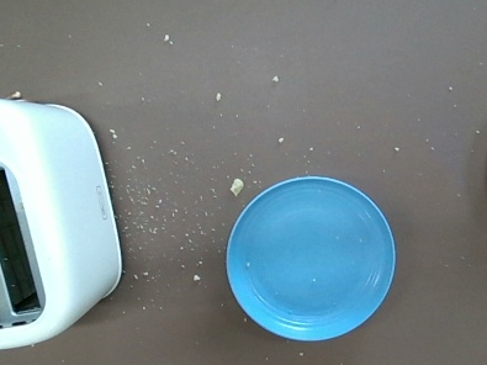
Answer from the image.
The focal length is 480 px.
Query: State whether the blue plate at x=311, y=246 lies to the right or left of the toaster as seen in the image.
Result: Right.
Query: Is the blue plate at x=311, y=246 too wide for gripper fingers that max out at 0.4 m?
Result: No.
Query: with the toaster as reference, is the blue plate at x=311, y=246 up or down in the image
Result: Down.
